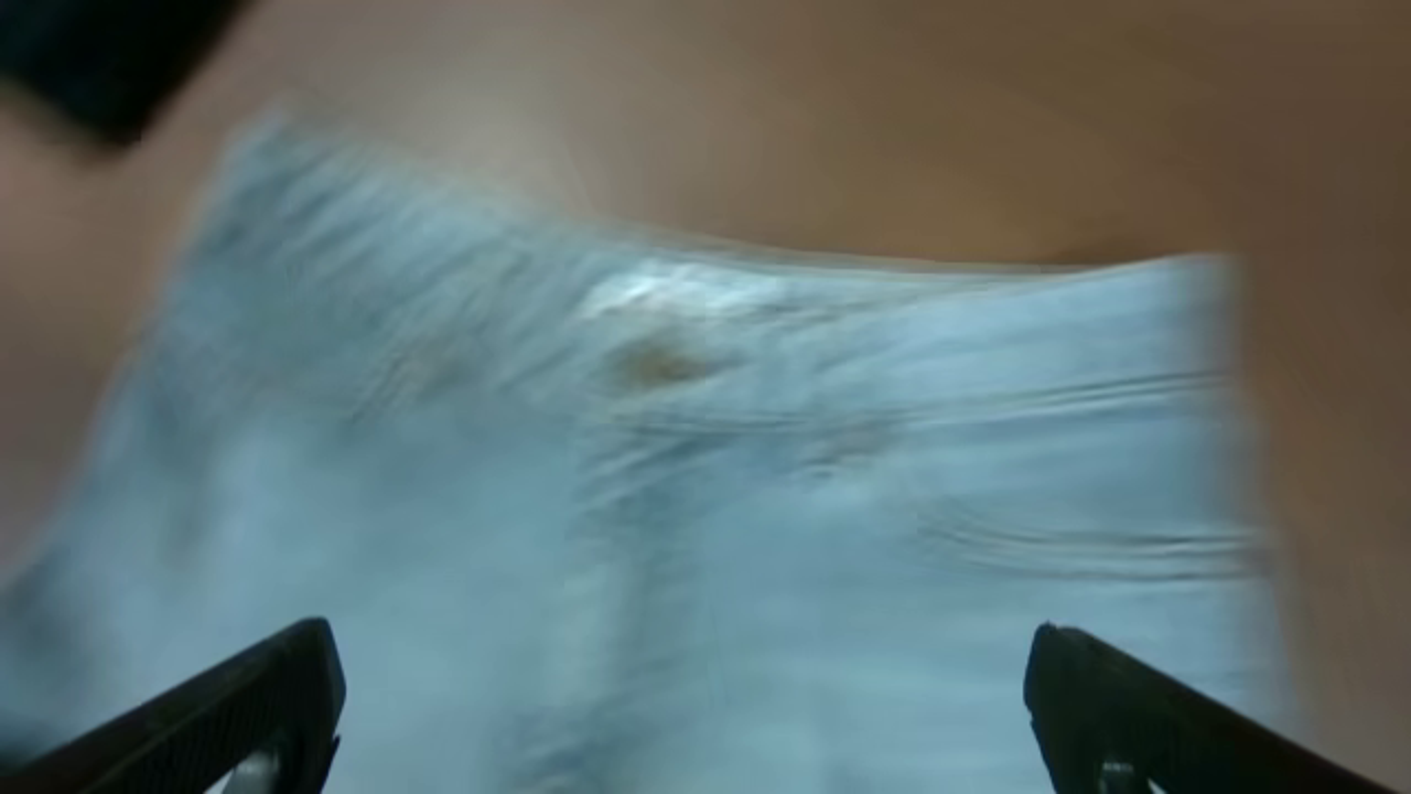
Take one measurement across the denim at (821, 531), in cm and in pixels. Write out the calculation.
Actual span: about 43.7 cm
Edges: (97, 425), (1271, 597)
Span in pixels = sqrt((1271 - 97)^2 + (597 - 425)^2) = 1187 px
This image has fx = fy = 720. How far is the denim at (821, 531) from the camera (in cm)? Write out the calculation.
Distance = focal length * actual span / span in pixels = 720 * 43.7 / 1187 = 26.5 cm
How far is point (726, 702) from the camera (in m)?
0.24
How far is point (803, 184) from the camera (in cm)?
26.5
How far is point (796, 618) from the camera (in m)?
0.24
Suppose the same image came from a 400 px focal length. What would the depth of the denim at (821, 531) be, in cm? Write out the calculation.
Distance = focal length * actual span / span in pixels = 400 * 43.7 / 1187 = 14.7 cm
